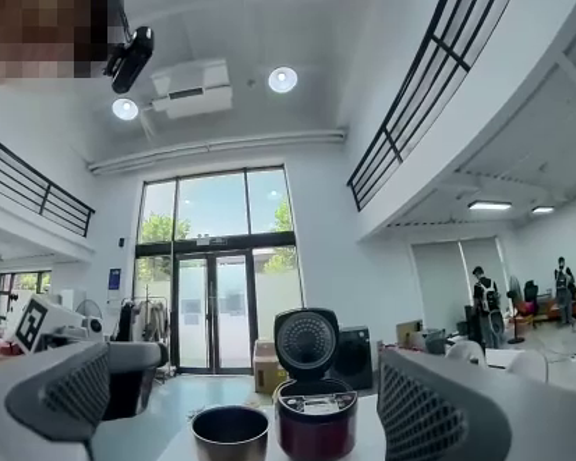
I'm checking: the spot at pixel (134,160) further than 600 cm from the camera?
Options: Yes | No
No
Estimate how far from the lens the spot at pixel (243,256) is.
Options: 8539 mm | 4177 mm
4177 mm
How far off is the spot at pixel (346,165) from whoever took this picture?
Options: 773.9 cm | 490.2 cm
490.2 cm
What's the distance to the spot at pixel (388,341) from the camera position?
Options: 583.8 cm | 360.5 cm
360.5 cm
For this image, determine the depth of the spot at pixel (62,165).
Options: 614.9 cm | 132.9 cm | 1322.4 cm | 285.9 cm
285.9 cm
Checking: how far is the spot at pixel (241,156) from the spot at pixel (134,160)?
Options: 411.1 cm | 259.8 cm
259.8 cm
